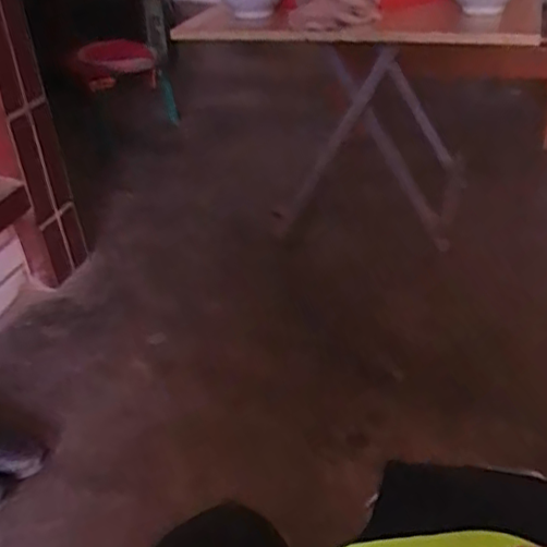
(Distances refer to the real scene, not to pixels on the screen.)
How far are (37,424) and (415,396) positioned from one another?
618 mm

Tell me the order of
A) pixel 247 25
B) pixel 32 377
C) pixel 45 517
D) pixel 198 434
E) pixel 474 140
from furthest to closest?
pixel 474 140 → pixel 247 25 → pixel 32 377 → pixel 198 434 → pixel 45 517

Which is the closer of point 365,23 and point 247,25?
point 365,23

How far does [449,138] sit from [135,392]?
125.3 cm

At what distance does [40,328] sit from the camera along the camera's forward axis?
1.378 metres

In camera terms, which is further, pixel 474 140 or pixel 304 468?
pixel 474 140

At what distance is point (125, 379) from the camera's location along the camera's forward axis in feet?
3.976

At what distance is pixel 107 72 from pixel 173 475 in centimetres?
130.0

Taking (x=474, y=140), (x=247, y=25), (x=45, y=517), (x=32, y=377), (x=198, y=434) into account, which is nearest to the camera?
(x=45, y=517)

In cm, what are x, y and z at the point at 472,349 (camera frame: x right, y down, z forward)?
(34.5, 13.1, 119.9)

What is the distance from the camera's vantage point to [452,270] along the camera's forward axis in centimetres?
136.8

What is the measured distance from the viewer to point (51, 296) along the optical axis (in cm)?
145.0

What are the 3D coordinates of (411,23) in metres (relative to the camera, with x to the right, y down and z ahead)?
(0.285, -0.518, 1.408)

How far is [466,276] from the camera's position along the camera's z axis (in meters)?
1.359

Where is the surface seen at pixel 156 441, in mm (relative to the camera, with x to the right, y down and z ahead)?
(-191, 274, 1137)

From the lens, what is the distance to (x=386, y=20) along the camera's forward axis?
141.2 centimetres

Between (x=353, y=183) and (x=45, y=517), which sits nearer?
(x=45, y=517)

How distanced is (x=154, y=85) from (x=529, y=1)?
1.284 m

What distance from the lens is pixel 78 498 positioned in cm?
106.2

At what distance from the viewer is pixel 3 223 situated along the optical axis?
1.371m

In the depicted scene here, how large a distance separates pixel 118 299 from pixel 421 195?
712 millimetres

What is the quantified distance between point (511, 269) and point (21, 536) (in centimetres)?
104.0

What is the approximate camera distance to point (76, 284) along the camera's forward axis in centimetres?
147.3
